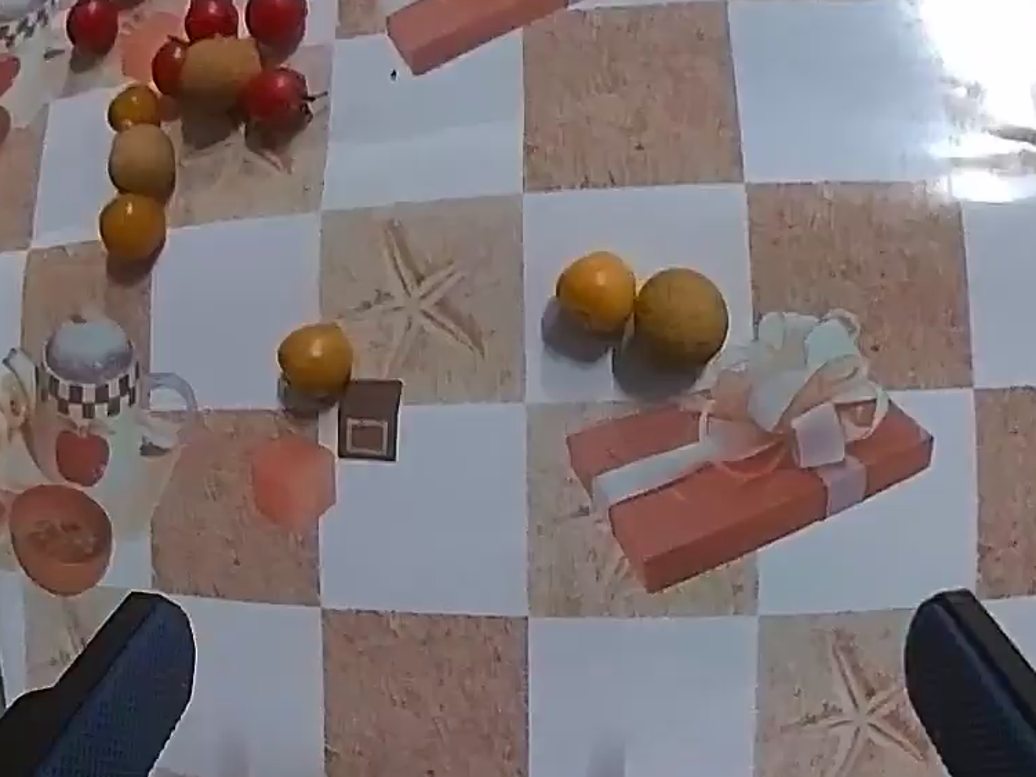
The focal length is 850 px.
Based on the photo, is the tan round fruit at x=678, y=305 too wide to grip with fingers that open to 1 centimetre? (yes/no)
yes

As the image shows it, is the tan round fruit at x=678, y=305 left or right of the red cherry tomato at x=279, y=6?
right

The tan round fruit at x=678, y=305 doesn't move. Which direction in the frame, up or down, does the red cherry tomato at x=279, y=6 have to travel to reach it?
down

